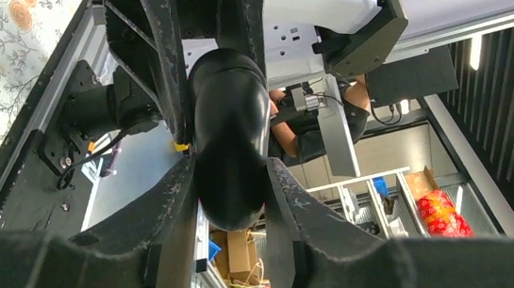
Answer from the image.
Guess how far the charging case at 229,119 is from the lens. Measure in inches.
4.7 inches
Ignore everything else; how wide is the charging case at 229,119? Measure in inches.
0.9 inches
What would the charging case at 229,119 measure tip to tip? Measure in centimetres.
6.0 centimetres
